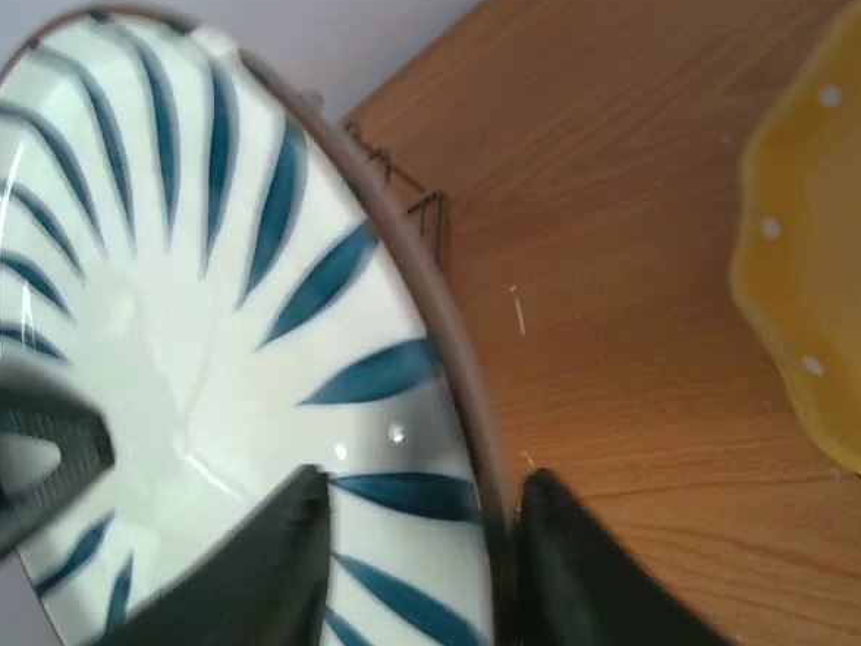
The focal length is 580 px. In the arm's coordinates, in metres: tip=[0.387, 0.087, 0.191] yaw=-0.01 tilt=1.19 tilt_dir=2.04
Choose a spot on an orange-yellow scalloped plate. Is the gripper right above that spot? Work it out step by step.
Orange-yellow scalloped plate: at (811, 250)
Where the gripper would land: (820, 543)
Error right in the picture ≈ 0.039 m
Error up in the picture ≈ 0.078 m
Picture right, in the arm's axes = (cos(yaw), sin(yaw)) = (cos(-0.01), sin(-0.01)) = (1.000, -0.010)
Picture up, in the arm's axes = (-sin(yaw), cos(yaw)) = (0.010, 1.000)
Move = error right · picture right + error up · picture up = 0.039 · (1.000, -0.010) + 0.078 · (0.010, 1.000) = (0.040, 0.078) m
Goal = tip + move = (0.387, 0.087) + (0.040, 0.078) = (0.427, 0.165) m
Distance to move = √(0.040² + 0.078²) = 0.088 m
Lined up (within 0.02 m)? 0.088 ≥ 0.02, so no
